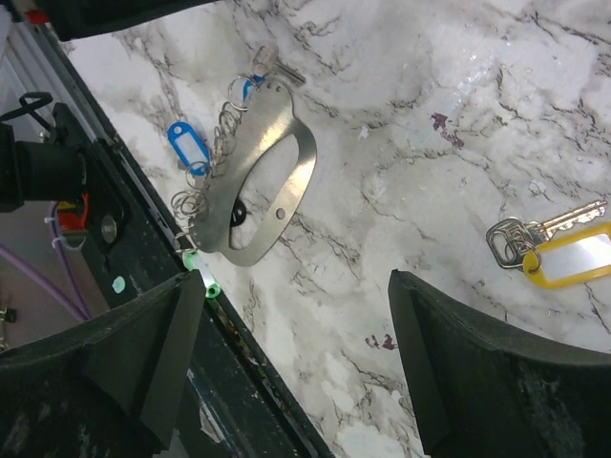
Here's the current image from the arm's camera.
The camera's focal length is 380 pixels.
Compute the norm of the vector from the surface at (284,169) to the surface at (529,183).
155 millimeters
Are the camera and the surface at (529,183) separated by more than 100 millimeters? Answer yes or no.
yes
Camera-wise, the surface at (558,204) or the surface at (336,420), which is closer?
the surface at (558,204)
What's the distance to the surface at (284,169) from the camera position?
272 millimeters
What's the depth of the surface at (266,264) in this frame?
288 millimeters
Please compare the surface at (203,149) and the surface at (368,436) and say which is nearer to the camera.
the surface at (368,436)
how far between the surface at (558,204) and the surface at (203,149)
253 millimeters
